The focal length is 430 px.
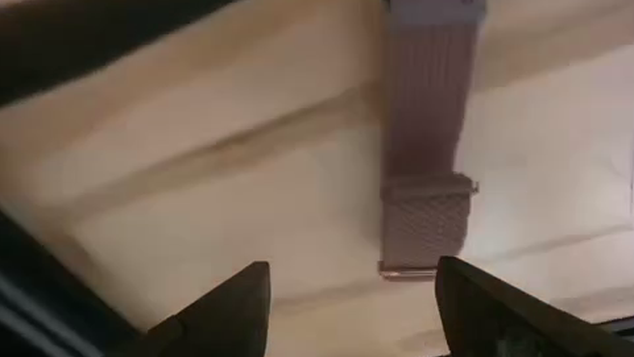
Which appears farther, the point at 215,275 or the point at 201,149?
the point at 215,275

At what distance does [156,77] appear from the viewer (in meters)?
0.129

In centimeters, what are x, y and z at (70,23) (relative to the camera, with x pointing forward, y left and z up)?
(12.0, 6.8, 4.3)

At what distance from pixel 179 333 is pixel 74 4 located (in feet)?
0.323

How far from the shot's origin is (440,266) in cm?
10.3

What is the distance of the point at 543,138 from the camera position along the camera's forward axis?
5.50 inches

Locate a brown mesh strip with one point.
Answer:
(425, 158)

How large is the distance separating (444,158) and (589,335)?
0.259ft

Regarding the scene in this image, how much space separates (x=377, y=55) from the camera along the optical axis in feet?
0.408

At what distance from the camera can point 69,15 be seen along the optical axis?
11.9cm

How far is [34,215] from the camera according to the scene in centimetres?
16.3

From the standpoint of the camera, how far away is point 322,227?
6.50 inches

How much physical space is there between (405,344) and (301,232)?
94 mm

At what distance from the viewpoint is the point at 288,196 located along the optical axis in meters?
0.157

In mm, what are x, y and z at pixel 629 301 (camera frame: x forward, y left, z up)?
(190, -143, -56)

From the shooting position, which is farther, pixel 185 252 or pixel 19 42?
pixel 185 252

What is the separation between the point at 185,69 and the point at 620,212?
0.163 meters

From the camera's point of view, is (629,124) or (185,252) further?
(185,252)
